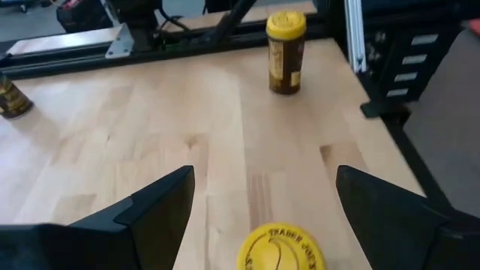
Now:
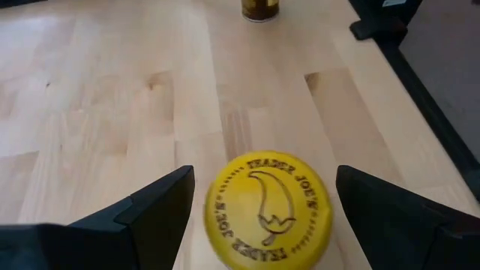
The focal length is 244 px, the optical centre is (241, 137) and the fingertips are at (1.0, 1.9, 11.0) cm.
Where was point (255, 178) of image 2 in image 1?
[274, 244]
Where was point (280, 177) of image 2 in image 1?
[291, 245]
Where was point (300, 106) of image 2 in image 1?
[314, 173]
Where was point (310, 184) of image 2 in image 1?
[312, 251]
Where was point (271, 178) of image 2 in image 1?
[285, 245]
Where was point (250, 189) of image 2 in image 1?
[270, 251]
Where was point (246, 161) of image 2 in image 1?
[268, 229]
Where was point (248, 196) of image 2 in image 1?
[268, 257]
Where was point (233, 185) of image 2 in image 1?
[258, 247]
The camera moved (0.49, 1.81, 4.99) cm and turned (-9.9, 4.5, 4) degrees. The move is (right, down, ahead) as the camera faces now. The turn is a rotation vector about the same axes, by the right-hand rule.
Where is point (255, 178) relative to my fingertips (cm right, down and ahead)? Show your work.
Same point in image 1: (274, 244)
Lens distortion: small
With the camera's turn undone = (274, 244) rotated by (9.9, -4.5, -4) degrees = (259, 195)
Shift in y = 195 - 178 = 17 px
Pixels from centre = 195 - 137 = 58 px
Depth = (focal length * move down - pixels from centre * move ahead) / shift = (244 * 1.81 - 58 * 4.99) / 17 = (441.64 - 289.42) / 17 = 152.22 / 17 = 9.0 cm
Right of the camera = (x - centre x) * depth / focal length = (255 - 241) * 9.0 / 244 = 0.5 cm
Down from the camera = (y - centre y) * depth / focal length = (178 - 137) * 9.0 / 244 = 1.5 cm
From the fingertips = (right, down, depth) - fingertips = (0.5, 1.5, 9.0) - (1.0, 1.9, 11.0) = (-0.5, -0.4, -2.0) cm
Would the fingertips close on that exact spot? maybe
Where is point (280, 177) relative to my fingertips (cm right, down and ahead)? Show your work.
Same point in image 1: (291, 245)
Lens distortion: small, but the parallax is too slight for a reliable depth
Depth: about 9.3 cm
Right of the camera = (x - centre x) * depth / focal length = (280 - 241) * 9.3 / 244 = 1.5 cm
Down from the camera = (y - centre y) * depth / focal length = (177 - 137) * 9.3 / 244 = 1.5 cm
From the fingertips = (right, down, depth) - fingertips = (1.5, 1.5, 9.3) - (1.0, 1.9, 11.0) = (0.5, -0.4, -1.7) cm
Would the fingertips close on that exact spot? yes
